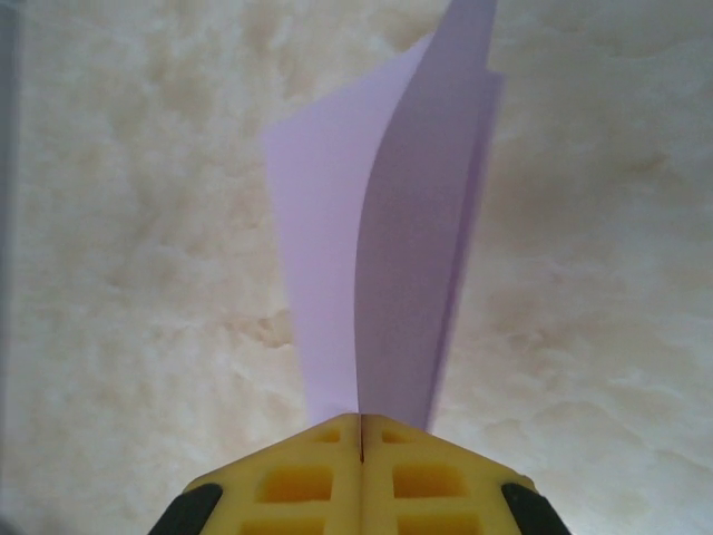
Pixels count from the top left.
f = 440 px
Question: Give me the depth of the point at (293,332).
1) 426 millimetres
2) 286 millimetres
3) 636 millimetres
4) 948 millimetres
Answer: 2)

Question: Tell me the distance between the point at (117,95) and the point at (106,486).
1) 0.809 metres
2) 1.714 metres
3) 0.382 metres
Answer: 3)

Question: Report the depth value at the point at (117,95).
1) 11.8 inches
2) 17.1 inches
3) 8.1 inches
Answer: 2)

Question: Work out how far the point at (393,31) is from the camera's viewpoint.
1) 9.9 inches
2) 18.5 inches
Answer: 1)

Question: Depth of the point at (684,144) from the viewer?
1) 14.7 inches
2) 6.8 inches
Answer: 2)

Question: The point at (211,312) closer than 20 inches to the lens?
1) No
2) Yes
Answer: 2)

